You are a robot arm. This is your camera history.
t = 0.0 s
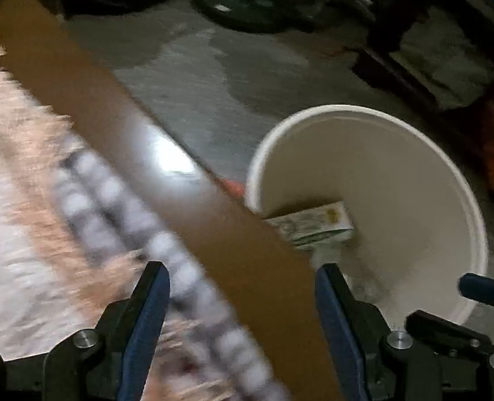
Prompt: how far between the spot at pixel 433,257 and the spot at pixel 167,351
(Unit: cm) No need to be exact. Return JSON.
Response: {"value_cm": 37}

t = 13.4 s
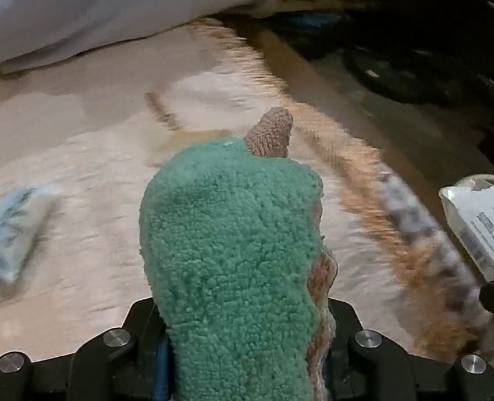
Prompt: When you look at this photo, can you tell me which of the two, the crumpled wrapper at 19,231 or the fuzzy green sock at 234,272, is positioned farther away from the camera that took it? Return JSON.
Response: {"value": "crumpled wrapper"}

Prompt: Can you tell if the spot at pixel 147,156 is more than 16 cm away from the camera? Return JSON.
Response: {"value": true}

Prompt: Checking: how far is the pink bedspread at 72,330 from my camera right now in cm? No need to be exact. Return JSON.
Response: {"value_cm": 21}

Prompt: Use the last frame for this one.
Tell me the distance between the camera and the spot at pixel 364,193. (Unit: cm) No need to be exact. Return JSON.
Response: {"value_cm": 26}

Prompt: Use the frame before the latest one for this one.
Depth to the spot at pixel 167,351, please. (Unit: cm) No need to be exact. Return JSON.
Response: {"value_cm": 14}

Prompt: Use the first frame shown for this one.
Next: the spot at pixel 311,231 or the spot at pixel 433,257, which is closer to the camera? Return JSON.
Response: {"value": "spot at pixel 433,257"}

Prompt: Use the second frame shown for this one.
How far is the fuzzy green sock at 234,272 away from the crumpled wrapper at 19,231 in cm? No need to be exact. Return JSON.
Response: {"value_cm": 22}

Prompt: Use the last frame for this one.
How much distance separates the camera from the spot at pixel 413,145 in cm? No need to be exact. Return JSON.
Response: {"value_cm": 99}

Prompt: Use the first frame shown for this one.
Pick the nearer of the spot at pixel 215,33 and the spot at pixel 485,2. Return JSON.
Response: {"value": "spot at pixel 485,2"}

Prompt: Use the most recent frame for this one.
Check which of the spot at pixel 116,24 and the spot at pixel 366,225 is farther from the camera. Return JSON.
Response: {"value": "spot at pixel 116,24"}

